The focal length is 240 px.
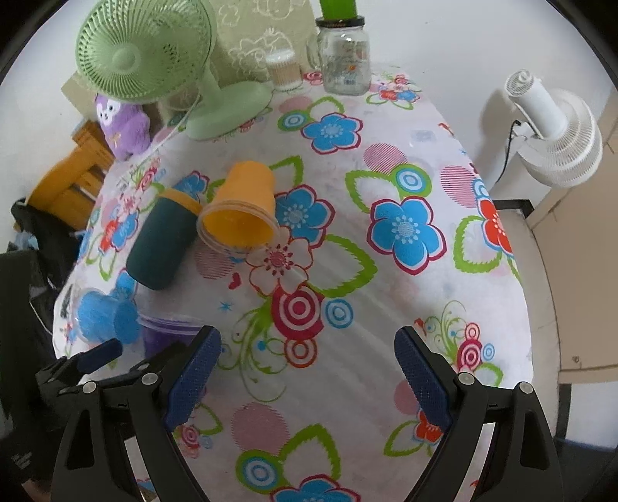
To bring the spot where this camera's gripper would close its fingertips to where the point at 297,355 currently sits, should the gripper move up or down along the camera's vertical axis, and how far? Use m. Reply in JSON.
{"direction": "down", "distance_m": 0.044}

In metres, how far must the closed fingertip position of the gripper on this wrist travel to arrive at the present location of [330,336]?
0.077

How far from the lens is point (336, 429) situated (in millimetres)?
169

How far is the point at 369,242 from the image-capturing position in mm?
222

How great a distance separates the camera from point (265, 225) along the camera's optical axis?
22.2 cm

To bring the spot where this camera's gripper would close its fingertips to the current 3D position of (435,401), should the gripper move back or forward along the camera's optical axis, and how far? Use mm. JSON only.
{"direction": "back", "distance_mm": 61}

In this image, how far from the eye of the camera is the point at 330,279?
218 mm

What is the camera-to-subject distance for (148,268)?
210mm

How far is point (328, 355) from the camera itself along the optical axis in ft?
0.637

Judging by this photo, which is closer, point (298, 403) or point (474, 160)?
point (298, 403)

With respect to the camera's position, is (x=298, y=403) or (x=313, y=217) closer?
(x=298, y=403)

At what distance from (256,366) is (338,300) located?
0.097 metres

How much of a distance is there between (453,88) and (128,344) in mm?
816

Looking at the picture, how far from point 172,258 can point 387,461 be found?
29.5cm

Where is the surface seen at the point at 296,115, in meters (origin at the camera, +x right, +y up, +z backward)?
(-0.017, 0.231, -0.316)

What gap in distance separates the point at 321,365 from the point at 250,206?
147mm

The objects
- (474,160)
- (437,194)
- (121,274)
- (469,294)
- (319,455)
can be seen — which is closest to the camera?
(319,455)

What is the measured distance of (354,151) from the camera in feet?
0.878

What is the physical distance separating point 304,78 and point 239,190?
13.84 inches

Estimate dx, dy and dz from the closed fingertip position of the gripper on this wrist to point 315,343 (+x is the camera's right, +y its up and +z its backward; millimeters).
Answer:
(6, -32, -70)

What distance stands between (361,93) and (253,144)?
199mm

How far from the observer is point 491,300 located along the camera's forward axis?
0.178 m

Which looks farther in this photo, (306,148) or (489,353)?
(306,148)

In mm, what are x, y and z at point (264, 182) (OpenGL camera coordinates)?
(-41, 79, -216)

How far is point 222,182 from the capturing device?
0.952ft

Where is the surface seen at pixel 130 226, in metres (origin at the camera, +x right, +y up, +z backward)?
(-0.290, 0.063, -0.308)

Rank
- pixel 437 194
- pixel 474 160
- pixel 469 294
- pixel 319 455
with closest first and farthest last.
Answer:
pixel 319 455 → pixel 469 294 → pixel 437 194 → pixel 474 160
